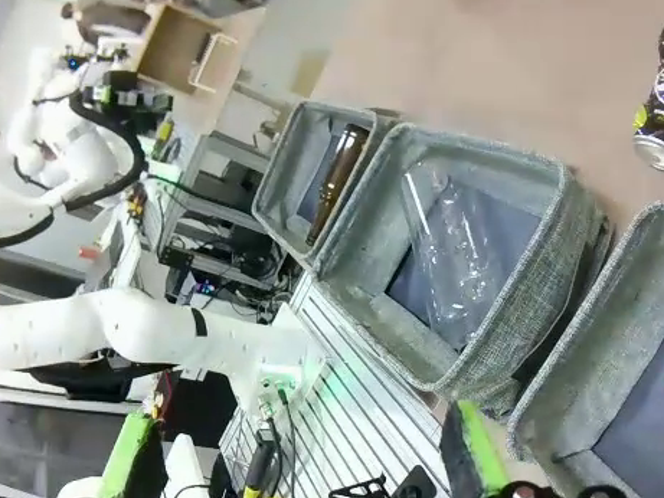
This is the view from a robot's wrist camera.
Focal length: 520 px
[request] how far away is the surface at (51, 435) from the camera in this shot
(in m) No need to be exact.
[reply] The camera is 3.2m from the surface at (51, 435).
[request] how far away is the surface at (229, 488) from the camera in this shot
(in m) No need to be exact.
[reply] The camera is 1.0m from the surface at (229, 488).
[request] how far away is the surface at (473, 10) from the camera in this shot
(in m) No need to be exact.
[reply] The camera is 0.7m from the surface at (473, 10).
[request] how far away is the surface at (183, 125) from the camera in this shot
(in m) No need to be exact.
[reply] The camera is 2.4m from the surface at (183, 125).
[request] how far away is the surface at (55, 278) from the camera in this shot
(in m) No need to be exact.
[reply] The camera is 5.0m from the surface at (55, 278).
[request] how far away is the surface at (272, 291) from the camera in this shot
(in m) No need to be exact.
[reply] The camera is 2.8m from the surface at (272, 291).
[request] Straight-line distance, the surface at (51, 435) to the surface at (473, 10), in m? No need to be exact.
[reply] approx 3.7m
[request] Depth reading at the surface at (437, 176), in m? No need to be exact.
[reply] About 0.6m from the camera.
